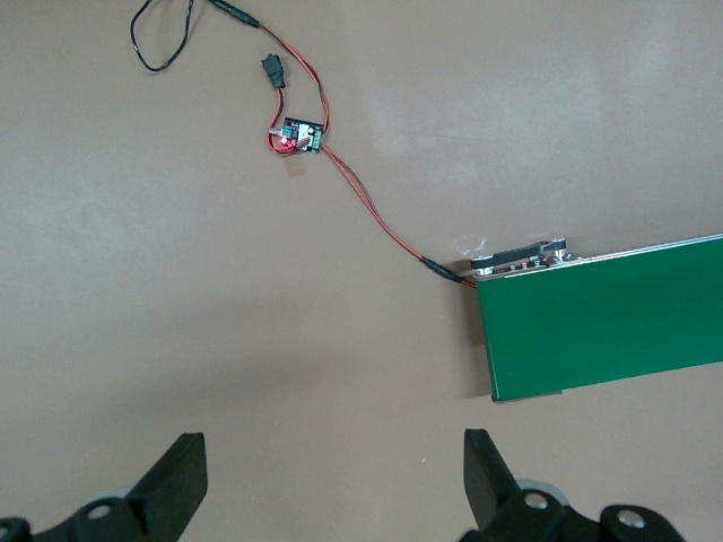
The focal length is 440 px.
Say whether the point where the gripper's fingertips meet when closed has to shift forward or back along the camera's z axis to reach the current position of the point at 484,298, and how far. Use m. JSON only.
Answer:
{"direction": "forward", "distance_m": 0.344}

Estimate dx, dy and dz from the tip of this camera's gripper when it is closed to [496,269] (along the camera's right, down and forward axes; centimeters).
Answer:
(16.4, -7.0, 34.7)

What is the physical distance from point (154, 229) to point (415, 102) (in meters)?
0.37

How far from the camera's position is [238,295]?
0.58 metres

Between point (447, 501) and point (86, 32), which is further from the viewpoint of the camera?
point (447, 501)

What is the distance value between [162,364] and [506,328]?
1.487ft

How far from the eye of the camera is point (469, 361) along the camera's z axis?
1.934 feet

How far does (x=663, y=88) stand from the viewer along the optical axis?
0.54 m

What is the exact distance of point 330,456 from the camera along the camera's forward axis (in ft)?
2.00

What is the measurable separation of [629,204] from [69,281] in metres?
0.74

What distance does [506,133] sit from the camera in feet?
1.79

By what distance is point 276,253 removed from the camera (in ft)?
1.87

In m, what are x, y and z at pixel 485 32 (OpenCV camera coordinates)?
(0.146, -0.297, 0.528)

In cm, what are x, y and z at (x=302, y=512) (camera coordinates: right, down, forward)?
(-9.0, 33.9, 62.4)

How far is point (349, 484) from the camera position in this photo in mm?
617

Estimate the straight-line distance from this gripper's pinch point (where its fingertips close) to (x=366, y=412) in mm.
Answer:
455

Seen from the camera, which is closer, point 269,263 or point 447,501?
point 269,263

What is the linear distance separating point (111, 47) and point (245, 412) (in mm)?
497

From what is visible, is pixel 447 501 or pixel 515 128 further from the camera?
pixel 447 501

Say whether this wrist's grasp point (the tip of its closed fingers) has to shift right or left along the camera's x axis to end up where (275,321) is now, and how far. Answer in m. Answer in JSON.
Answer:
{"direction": "left", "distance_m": 0.109}

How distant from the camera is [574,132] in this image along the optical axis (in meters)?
0.55

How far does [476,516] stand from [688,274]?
504 mm

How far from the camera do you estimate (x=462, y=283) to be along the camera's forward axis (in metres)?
0.57

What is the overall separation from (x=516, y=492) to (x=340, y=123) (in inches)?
19.80

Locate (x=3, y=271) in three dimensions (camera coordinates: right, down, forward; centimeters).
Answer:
(-47.8, -0.6, 57.5)
